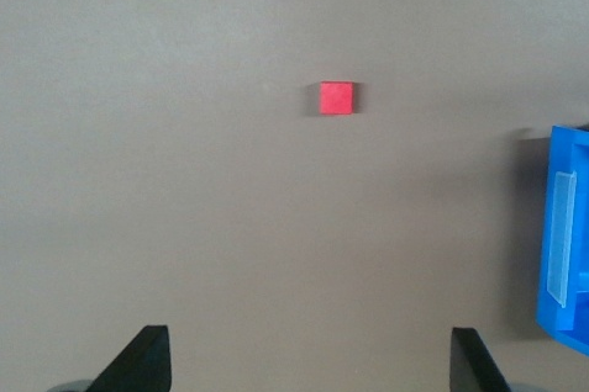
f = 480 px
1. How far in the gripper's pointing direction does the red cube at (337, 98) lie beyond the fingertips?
Looks like 384 mm.
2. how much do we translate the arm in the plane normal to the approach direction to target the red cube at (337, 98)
It needs 9 mm right and 117 mm up.
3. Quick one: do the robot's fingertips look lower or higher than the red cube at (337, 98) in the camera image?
The robot's fingertips are lower in the camera image.
